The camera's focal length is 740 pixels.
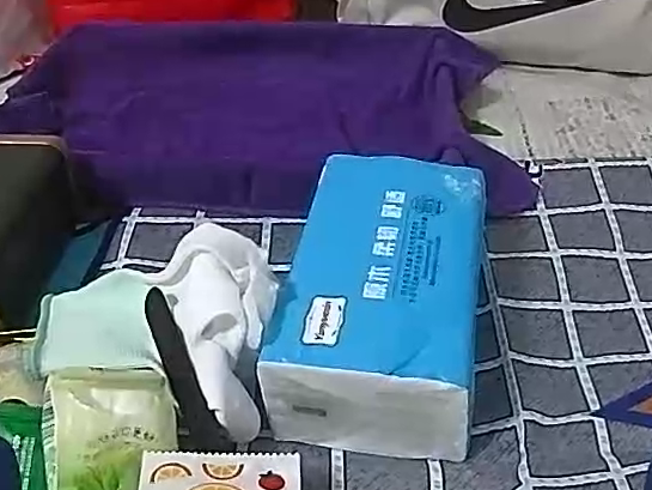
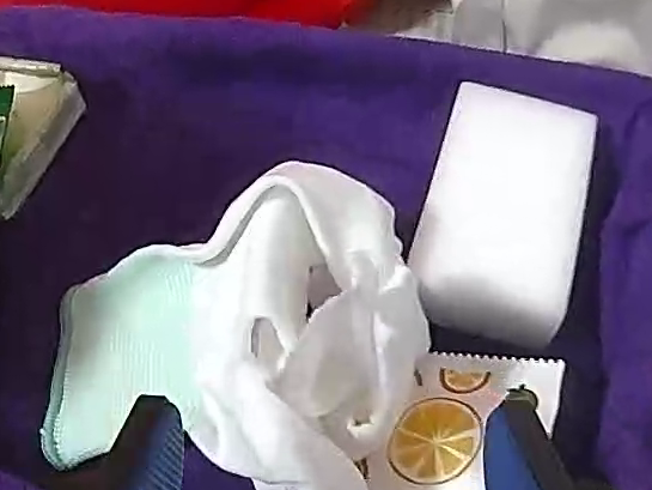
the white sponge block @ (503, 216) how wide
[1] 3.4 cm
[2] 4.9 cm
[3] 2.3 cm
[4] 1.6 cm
[2] 4.9 cm
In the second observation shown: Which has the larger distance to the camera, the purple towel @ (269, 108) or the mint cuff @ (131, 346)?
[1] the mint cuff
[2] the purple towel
[2] the purple towel
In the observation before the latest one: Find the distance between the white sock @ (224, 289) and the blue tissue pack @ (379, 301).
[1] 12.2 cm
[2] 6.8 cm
[2] 6.8 cm
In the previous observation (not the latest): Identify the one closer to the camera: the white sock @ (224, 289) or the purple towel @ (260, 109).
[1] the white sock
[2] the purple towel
[1] the white sock
